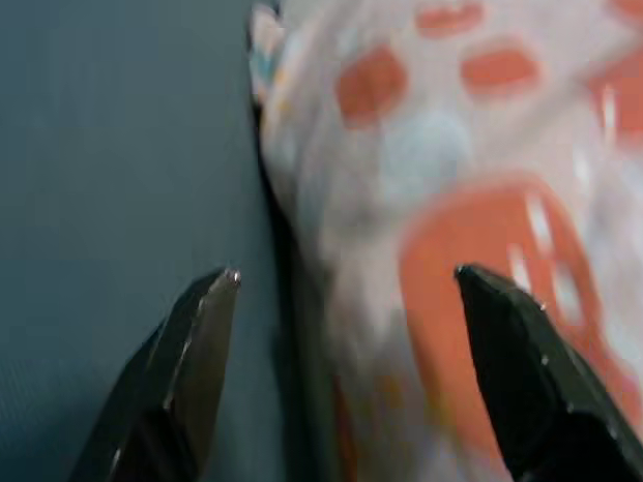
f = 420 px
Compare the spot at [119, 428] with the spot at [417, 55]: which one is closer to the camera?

the spot at [119, 428]

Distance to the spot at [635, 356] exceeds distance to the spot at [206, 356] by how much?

1.2 inches

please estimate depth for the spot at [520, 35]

9.0 inches

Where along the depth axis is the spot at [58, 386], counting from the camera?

4.0 inches

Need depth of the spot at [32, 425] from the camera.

3.8 inches

